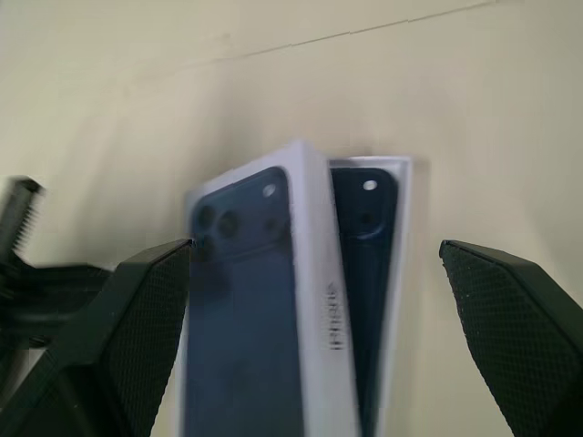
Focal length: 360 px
1. Let me know the depth of the spot at pixel [381, 143]. Give it in centimeters. Tell me briefly.
The spot at pixel [381, 143] lies at roughly 21.0 cm from the camera.
2. Let me know the depth of the white box at [402, 274]. Give it in centimeters. Tell me briefly.
The white box at [402, 274] lies at roughly 17.6 cm from the camera.
3. Let me know the depth of the phone at [364, 238]. Give it in centimeters. Tell me briefly.
The phone at [364, 238] lies at roughly 18.0 cm from the camera.
4. Let me know the depth of the spot at pixel [207, 205]. Give it in centimeters. Tell me briefly.
The spot at pixel [207, 205] lies at roughly 19.9 cm from the camera.
